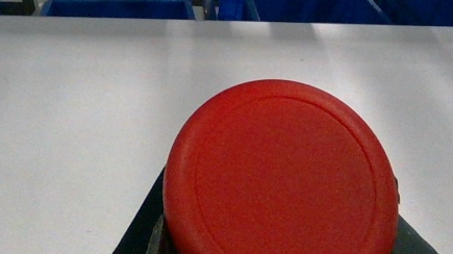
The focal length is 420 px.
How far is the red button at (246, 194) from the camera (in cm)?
6.6
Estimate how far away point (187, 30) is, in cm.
49.8
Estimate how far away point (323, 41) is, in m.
0.504
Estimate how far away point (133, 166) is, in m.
0.363
